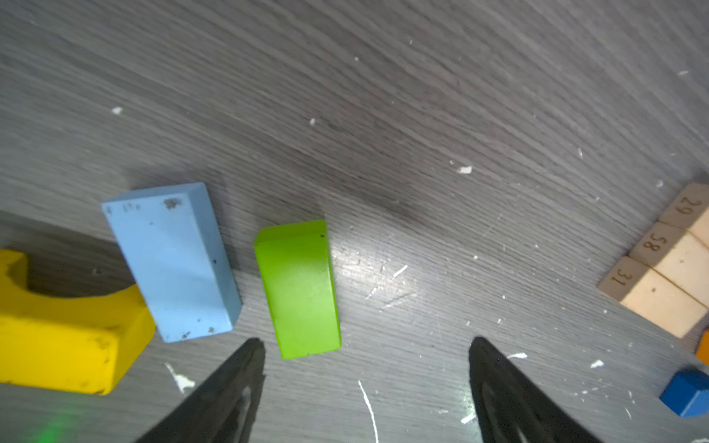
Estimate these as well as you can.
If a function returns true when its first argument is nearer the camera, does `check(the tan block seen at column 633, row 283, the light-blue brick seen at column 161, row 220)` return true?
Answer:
No.
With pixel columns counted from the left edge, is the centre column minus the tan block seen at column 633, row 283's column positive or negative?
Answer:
Negative.
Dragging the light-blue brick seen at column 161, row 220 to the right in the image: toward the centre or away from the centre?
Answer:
Toward the centre.
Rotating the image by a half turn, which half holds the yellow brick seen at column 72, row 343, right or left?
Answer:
Right.
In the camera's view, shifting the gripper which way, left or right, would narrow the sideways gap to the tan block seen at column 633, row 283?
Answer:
Right.
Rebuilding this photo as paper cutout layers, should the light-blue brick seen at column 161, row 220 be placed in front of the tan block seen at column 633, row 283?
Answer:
Yes.
